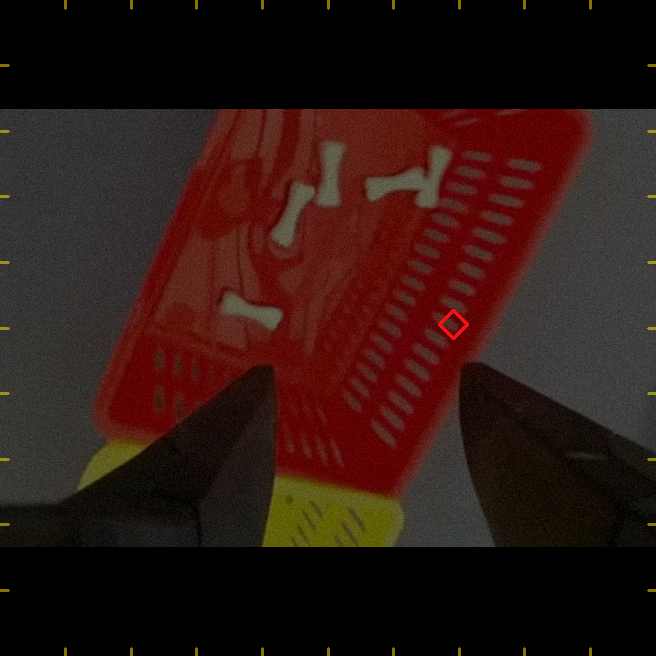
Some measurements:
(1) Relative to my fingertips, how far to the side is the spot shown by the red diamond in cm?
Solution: 4.1 to the right
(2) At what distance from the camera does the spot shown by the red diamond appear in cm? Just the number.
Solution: 20.9
